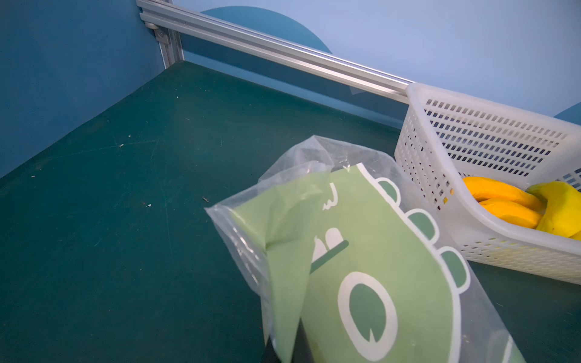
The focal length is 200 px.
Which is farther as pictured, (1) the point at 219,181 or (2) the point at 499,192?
(2) the point at 499,192

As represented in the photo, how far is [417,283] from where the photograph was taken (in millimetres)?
114

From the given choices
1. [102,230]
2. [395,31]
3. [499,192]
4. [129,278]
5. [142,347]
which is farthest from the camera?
[395,31]

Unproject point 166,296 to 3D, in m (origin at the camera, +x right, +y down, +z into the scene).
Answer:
(-0.109, 0.091, 0.182)

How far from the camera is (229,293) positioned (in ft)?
0.63

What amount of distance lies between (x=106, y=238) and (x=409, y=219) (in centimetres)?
27.1

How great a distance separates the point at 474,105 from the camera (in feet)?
1.06

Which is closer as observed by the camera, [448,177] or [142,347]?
[142,347]

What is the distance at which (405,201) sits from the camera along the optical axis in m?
0.14

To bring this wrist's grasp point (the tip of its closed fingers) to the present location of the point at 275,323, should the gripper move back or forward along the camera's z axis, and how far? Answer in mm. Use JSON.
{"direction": "back", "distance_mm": 21}

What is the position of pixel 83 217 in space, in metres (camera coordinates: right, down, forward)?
(-0.212, 0.028, 0.210)

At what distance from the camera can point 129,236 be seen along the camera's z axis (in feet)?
0.68

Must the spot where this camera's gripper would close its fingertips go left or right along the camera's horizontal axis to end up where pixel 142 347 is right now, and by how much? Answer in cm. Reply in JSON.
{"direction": "left", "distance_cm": 11.5}

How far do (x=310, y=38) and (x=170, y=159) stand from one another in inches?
13.30

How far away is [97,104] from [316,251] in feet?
1.39

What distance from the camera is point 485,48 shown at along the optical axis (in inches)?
13.85

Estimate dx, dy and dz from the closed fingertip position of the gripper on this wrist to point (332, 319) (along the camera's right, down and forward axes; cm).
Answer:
(2.1, 1.0, 0.5)

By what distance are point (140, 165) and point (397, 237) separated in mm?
293

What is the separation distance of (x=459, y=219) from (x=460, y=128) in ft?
0.81

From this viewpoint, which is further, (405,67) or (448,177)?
(405,67)

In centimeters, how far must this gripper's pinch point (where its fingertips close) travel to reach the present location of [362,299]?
4.1

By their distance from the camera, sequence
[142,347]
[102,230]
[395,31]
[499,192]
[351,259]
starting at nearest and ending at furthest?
[351,259] < [142,347] < [102,230] < [499,192] < [395,31]

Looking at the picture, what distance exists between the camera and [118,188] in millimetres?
235

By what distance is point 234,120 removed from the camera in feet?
1.12

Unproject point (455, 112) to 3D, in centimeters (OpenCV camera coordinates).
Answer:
(27.3, -11.7, 33.1)

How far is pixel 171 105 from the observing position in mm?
336

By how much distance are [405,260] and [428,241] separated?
0.073ft
